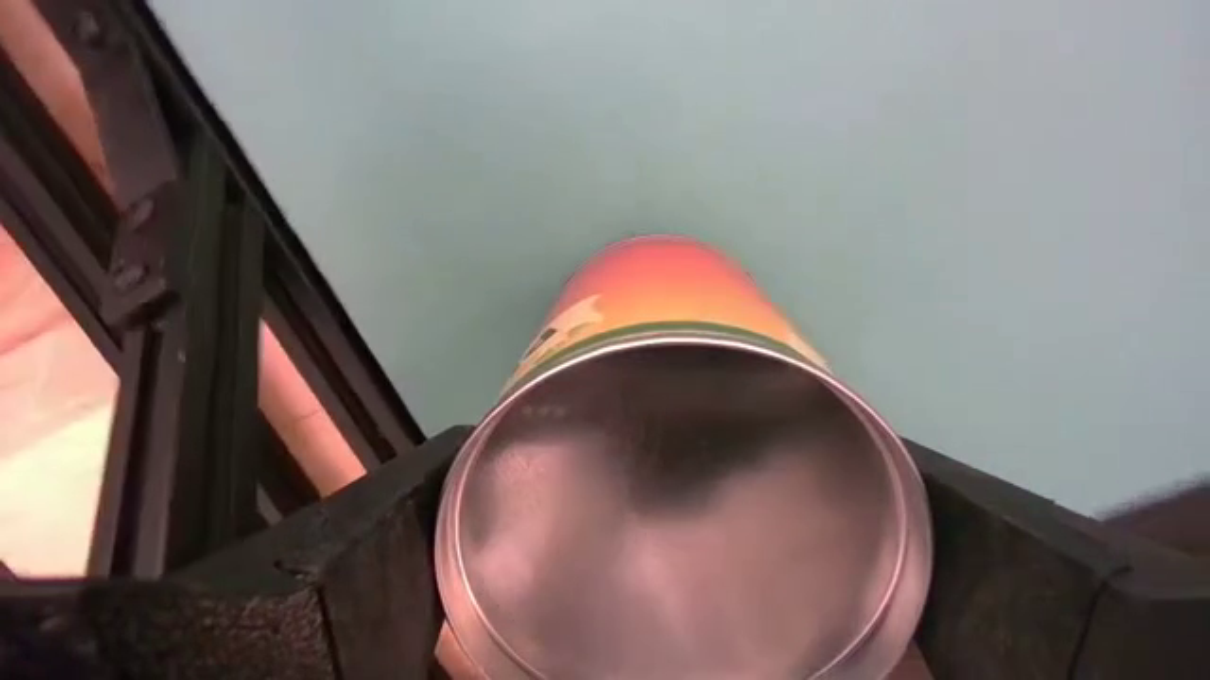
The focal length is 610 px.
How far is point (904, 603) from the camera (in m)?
0.082
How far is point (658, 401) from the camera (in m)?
0.091
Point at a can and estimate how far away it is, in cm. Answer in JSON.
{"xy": [683, 480], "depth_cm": 9.5}
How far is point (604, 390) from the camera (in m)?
0.090
